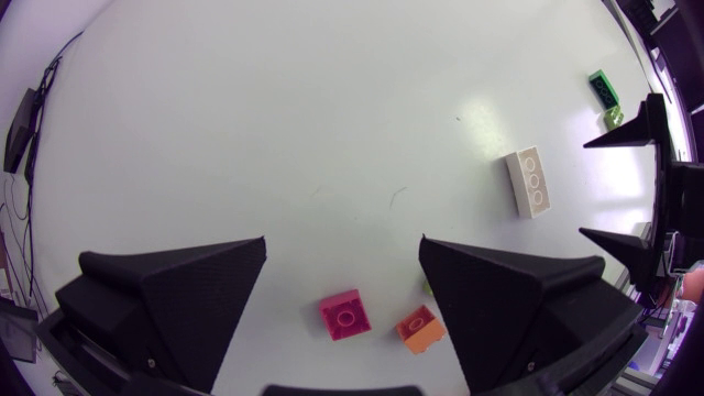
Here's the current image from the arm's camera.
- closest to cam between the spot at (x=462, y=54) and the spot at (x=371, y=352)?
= spot at (x=371, y=352)
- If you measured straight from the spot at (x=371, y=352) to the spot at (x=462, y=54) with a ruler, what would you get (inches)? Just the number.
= 12.0
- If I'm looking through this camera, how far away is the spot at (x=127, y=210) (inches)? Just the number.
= 7.7
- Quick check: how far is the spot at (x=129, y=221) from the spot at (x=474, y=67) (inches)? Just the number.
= 15.8
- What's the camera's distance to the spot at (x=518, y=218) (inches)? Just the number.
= 7.8
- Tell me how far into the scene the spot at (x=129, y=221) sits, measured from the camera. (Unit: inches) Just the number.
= 7.6
